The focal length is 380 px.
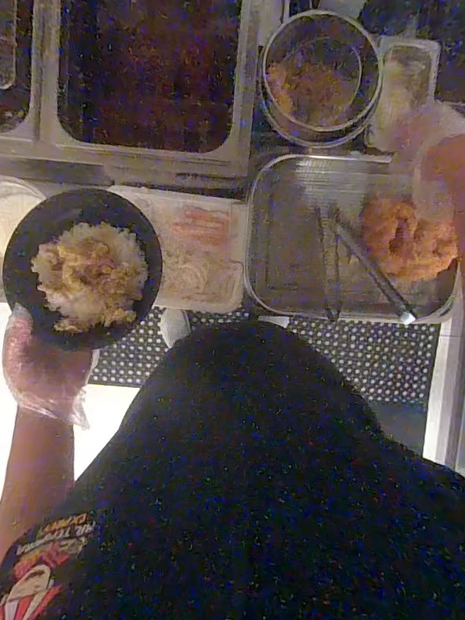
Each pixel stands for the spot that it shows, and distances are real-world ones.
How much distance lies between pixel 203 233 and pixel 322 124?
10.75 inches

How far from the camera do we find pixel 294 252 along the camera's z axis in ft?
2.34

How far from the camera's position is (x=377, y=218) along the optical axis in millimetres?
674

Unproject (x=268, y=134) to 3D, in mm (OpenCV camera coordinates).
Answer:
(62, -302, 653)

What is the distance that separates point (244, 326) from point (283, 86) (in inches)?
16.04

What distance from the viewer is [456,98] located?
25.25 inches

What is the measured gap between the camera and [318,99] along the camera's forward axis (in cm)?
61.6

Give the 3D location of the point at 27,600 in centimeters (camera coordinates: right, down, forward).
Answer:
(-11.3, 16.0, 20.8)

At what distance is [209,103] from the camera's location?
2.145ft

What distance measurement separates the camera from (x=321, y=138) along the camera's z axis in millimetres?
647

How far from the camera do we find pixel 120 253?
451mm

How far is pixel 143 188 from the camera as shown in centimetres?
69.2

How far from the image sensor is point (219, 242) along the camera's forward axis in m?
0.69

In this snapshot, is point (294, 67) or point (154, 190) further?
point (154, 190)

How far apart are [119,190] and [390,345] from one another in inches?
22.59

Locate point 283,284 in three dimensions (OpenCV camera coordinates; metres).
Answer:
(0.096, -0.047, 0.712)

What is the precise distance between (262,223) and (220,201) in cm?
8.5

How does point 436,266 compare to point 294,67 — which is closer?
point 294,67

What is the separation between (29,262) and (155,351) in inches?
8.57

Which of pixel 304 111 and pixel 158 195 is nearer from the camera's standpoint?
pixel 304 111

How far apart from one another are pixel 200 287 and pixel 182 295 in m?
0.04
